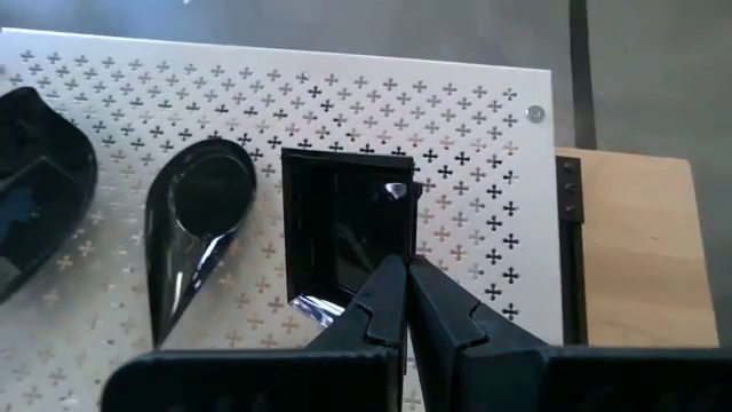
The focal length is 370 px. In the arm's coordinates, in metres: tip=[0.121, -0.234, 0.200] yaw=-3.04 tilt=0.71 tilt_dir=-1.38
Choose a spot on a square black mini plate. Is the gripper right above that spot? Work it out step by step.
Square black mini plate: at (344, 218)
Going straight down, the gripper lands at: (406, 293)
Error right in the image ≈ -0.021 m
Error up in the image ≈ 0.019 m
Image right, in the arm's axes = (cos(yaw), sin(yaw)) = (cos(-3.04), sin(-3.04)) = (-0.995, -0.101)
Image up, in the arm's axes = (-sin(yaw), cos(yaw)) = (0.101, -0.995)
Move = error right × image right + error up × image up = -0.021 × (-0.995, -0.101) + 0.019 × (0.101, -0.995) = (0.023, -0.017) m
Target = tip + move = (0.121, -0.234) + (0.023, -0.017) = (0.144, -0.251) m
Distance to move = √(0.023² + (-0.017)²) = 0.029 m
Lined up (within 0.02 m)? 0.029 ≥ 0.02, so no
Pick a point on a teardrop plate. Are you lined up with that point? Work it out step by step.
Teardrop plate: at (200, 230)
Going straight down, the gripper lands at: (406, 293)
Error right in the image ≈ -0.090 m
Error up in the image ≈ 0.025 m
Image right, in the arm's axes = (cos(yaw), sin(yaw)) = (cos(-3.04), sin(-3.04)) = (-0.995, -0.101)
Image up, in the arm's axes = (-sin(yaw), cos(yaw)) = (0.101, -0.995)
Move = error right × image right + error up × image up = -0.090 × (-0.995, -0.101) + 0.025 × (0.101, -0.995) = (0.092, -0.016) m
Target = tip + move = (0.121, -0.234) + (0.092, -0.016) = (0.213, -0.250) m
Distance to move = √(0.092² + (-0.016)²) = 0.093 m
Lined up (within 0.02 m)? 0.093 ≥ 0.02, so no
